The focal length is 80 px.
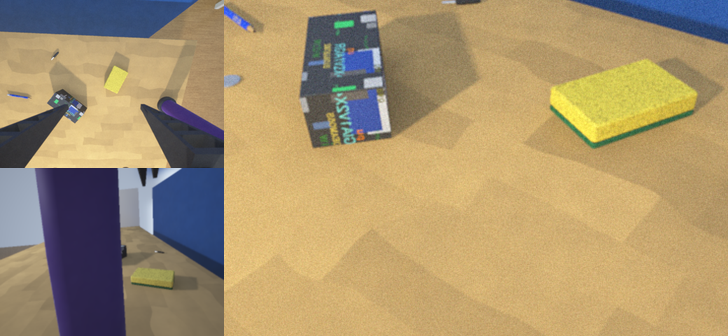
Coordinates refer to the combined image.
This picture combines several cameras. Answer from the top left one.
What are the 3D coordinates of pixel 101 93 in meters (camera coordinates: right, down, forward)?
(-0.054, 0.047, 0.403)

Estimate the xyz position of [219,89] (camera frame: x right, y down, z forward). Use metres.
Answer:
(1.508, 0.071, 1.111)

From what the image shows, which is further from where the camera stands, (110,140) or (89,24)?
(89,24)

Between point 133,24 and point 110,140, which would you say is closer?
point 110,140

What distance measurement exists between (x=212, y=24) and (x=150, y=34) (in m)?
0.85

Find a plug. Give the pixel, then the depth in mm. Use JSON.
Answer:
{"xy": [55, 55], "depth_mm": 356}

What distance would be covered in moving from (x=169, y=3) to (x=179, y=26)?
0.80 meters

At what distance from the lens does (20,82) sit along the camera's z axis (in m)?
0.39

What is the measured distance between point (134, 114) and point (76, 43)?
0.45m

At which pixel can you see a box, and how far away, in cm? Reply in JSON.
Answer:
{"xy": [72, 102], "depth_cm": 37.1}

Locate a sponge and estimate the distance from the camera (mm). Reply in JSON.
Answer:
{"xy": [116, 79], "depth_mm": 363}

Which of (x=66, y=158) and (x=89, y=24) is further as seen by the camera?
(x=89, y=24)

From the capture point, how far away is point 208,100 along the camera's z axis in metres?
1.15

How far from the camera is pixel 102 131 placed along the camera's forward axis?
0.45 meters

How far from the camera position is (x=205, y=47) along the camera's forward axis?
993 millimetres

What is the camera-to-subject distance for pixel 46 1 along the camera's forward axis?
0.41 metres

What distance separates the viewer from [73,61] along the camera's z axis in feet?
1.21

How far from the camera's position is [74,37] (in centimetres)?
34.6

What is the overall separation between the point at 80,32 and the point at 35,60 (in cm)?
57.6

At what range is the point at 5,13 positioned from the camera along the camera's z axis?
521 mm

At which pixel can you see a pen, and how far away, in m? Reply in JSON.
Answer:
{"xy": [18, 96], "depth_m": 0.396}
